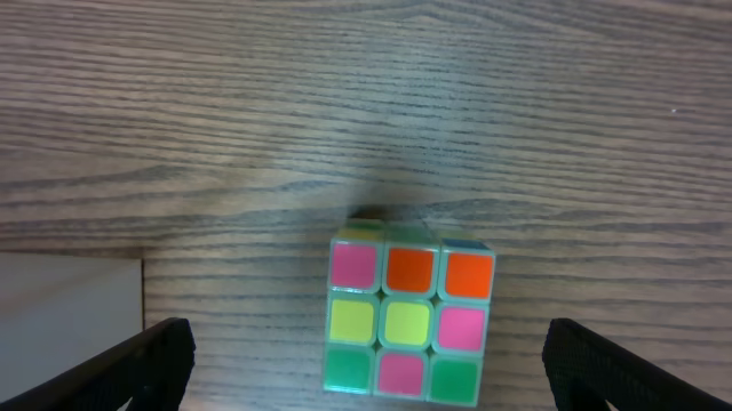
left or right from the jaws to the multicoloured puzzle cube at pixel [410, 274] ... right
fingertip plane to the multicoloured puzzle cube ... 32 mm
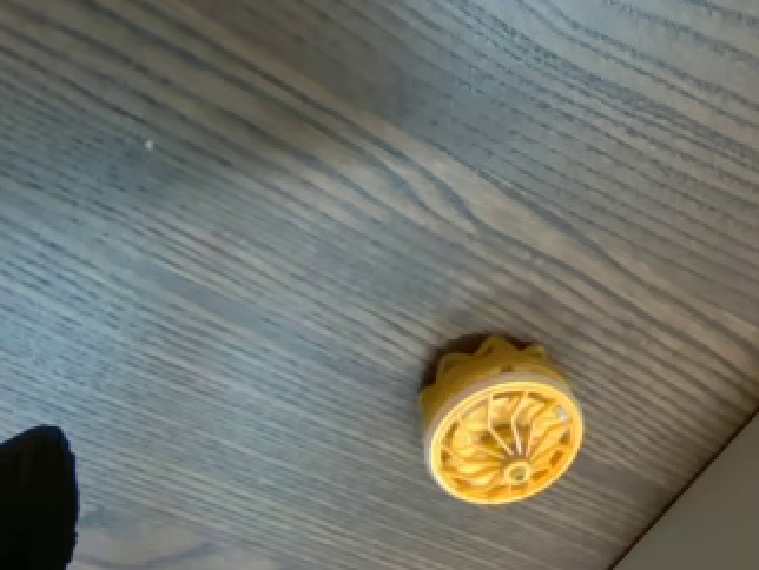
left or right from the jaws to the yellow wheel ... right
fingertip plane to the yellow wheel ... 112 mm
